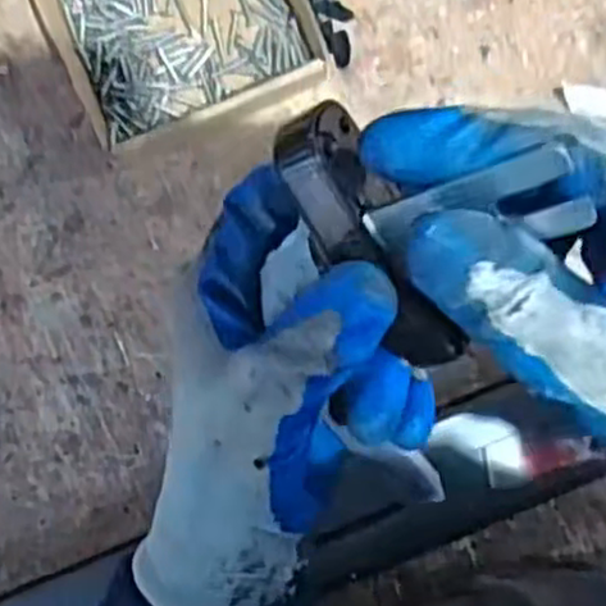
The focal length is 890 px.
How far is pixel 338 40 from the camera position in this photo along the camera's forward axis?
509 millimetres

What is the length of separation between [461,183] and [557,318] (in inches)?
1.64

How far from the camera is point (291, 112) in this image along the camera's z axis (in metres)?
0.513

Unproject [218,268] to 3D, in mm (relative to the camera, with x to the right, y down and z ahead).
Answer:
(-28, -11, 288)

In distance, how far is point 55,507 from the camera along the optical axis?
511 mm

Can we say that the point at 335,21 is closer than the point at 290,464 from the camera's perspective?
No

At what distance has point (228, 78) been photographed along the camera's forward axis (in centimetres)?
50.8

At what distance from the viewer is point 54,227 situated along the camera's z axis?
51.5 cm

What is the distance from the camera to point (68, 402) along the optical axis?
0.513 m

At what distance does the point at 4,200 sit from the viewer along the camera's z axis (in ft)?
1.692

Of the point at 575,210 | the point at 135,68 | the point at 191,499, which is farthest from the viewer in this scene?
the point at 135,68

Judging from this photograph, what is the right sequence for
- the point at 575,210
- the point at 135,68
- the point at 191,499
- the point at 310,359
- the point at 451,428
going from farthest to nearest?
the point at 135,68 → the point at 451,428 → the point at 191,499 → the point at 310,359 → the point at 575,210

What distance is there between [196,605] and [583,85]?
35.2cm

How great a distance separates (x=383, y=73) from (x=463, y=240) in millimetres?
309

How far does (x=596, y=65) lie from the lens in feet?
1.663

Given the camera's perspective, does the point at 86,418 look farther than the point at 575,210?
Yes

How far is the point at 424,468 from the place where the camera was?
0.319m

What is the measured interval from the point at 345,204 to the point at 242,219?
2.06 inches

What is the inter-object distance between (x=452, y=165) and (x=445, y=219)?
0.016 m

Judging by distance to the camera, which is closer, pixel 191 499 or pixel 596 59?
pixel 191 499

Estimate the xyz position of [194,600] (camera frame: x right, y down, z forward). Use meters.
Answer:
(-0.036, 0.098, 0.289)

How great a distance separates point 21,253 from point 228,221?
0.882 ft

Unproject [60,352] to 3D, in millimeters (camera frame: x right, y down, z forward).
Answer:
(-143, 30, 514)
